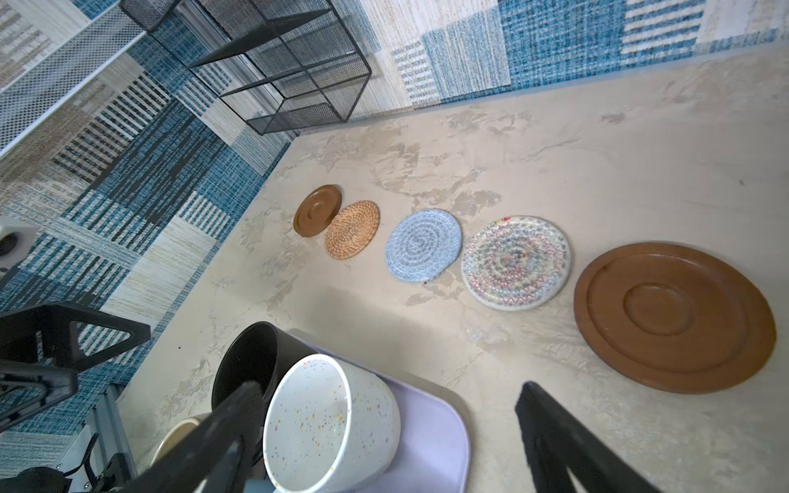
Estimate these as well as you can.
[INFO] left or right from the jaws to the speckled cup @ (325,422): left
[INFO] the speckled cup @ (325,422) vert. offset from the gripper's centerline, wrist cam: 195 millimetres down
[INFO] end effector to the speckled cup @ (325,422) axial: 116 millimetres
